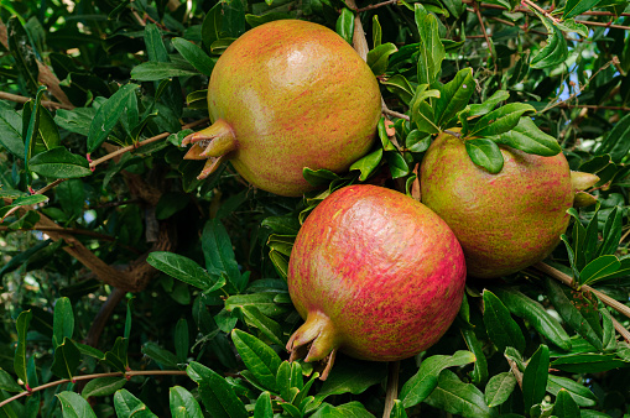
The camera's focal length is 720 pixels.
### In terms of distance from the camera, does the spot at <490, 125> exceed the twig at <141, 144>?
No

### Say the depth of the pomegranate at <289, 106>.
Measured from the camera, the pomegranate at <289, 106> is 35.1 cm away.

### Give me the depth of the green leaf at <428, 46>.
Seen from the camera, the green leaf at <428, 46> lies at a depth of 37.0 cm.

